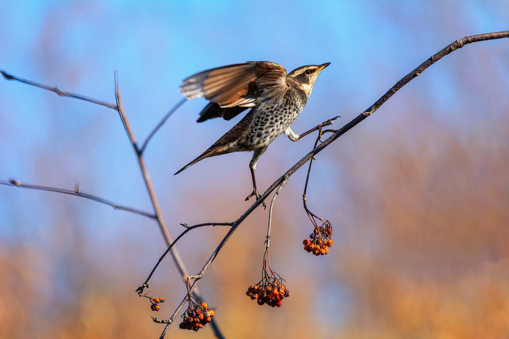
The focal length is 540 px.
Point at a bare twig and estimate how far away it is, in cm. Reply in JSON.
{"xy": [171, 245], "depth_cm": 58.7}
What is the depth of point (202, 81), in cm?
70.2
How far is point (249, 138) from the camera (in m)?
0.856
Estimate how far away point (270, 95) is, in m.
0.850
